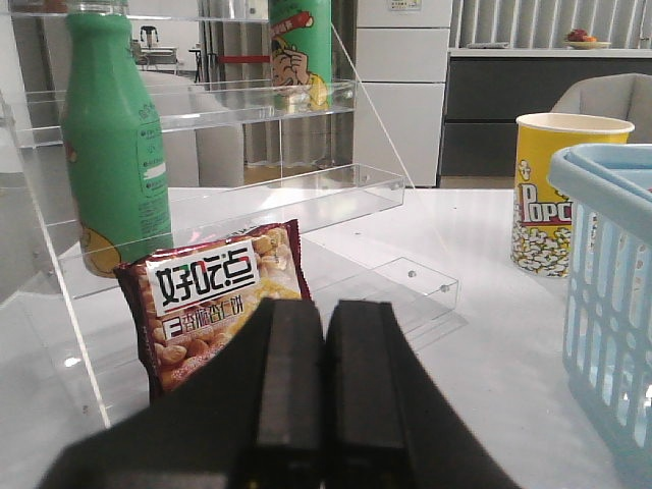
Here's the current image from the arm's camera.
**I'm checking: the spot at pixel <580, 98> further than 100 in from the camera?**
nope

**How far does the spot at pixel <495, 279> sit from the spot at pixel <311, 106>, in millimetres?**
It comes to 294 mm.

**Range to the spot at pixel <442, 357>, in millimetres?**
Estimated at 448 mm.

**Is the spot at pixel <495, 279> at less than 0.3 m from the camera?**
nope

